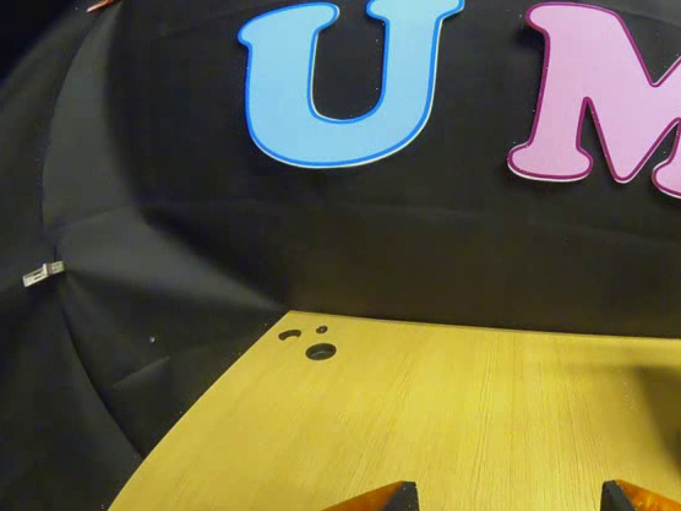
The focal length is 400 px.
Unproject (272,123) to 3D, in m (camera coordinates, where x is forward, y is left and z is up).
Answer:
(0.533, 0.113, 0.210)

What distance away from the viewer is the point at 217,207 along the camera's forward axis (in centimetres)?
63.1

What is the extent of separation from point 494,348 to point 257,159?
0.508 meters

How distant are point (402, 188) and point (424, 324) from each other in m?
0.296

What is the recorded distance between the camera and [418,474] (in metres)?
0.361

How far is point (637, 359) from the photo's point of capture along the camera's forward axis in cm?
47.7

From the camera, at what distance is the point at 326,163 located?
53.8cm

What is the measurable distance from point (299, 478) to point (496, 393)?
0.297m

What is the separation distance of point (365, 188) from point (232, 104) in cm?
26.5

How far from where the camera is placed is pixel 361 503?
0.380ft

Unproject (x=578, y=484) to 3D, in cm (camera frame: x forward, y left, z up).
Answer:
(29.0, -23.0, -27.9)

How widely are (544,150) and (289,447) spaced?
52.9 cm

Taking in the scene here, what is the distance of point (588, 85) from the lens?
37.6cm

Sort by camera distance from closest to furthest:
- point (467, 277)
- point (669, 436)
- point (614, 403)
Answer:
point (669, 436) → point (614, 403) → point (467, 277)

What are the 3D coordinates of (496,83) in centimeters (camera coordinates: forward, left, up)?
(42.3, -16.7, 25.0)

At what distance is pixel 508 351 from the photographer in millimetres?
569

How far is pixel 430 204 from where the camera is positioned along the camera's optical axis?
53.1cm

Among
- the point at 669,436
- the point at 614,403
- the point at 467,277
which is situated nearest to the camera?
the point at 669,436

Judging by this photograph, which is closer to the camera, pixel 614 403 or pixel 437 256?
pixel 614 403

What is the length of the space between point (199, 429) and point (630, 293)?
68.8cm

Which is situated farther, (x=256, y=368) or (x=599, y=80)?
(x=256, y=368)

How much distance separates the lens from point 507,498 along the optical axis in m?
0.301

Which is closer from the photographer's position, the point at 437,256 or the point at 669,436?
the point at 669,436
